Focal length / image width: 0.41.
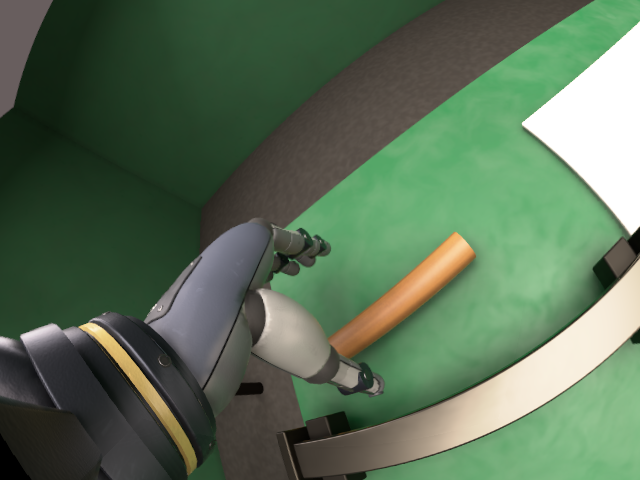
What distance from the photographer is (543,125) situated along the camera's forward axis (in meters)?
0.172

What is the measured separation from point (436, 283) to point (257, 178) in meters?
2.019

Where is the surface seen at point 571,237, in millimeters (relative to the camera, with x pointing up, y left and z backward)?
(2, -200, -141)

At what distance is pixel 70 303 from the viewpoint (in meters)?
1.044

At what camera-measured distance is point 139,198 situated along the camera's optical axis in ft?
6.457

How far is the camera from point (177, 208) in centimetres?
232.6

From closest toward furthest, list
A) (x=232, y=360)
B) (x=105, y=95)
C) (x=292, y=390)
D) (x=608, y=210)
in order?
(x=232, y=360), (x=608, y=210), (x=292, y=390), (x=105, y=95)

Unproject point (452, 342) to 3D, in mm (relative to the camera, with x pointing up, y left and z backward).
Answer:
(-82, -105, -181)

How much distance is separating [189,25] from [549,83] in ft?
7.017

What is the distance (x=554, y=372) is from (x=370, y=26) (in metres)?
2.417

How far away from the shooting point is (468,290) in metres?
0.188

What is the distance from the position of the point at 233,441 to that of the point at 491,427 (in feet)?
5.493

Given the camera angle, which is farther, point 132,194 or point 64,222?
point 132,194

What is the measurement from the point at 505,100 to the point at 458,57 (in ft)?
4.978

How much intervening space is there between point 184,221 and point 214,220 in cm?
34.1

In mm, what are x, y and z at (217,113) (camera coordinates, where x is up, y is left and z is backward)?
(1063, 861, -1925)

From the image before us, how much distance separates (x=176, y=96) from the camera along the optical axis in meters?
1.683

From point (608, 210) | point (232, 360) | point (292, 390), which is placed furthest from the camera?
point (292, 390)

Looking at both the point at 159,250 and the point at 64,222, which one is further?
the point at 159,250

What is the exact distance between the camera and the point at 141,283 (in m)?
1.584

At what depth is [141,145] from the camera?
187.1cm

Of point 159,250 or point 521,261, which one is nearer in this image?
point 521,261

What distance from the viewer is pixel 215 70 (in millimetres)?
1640
